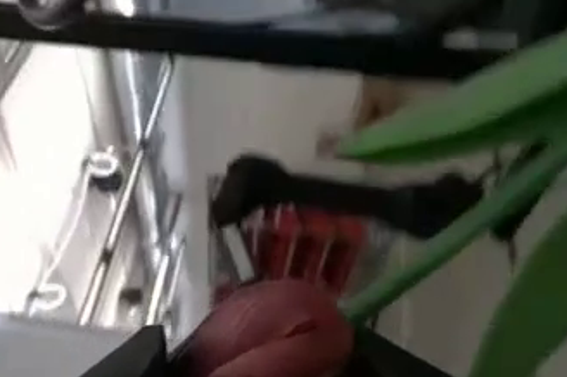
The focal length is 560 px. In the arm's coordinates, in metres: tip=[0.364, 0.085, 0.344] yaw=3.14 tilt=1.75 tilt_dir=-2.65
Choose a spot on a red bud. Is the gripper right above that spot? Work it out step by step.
Red bud: at (260, 372)
Spot straight below the gripper: right of the picture
Error right in the picture ≈ -0.013 m
Error up in the picture ≈ -0.012 m
Picture right, in the arm's axes = (cos(yaw), sin(yaw)) = (cos(3.14), sin(3.14)) = (-1.000, 0.002)
Picture up, in the arm's axes = (-sin(yaw), cos(yaw)) = (-0.002, -1.000)
Move = error right × picture right + error up × picture up = -0.013 × (-1.000, 0.002) + (-0.012) × (-0.002, -1.000) = (0.013, 0.012) m
Goal = tip + move = (0.364, 0.085) + (0.013, 0.012) = (0.377, 0.097) m
Length of the move = √(0.013² + 0.012²) = 0.018 m
Lined up (within 0.02 m)? 0.018 < 0.02, so yes
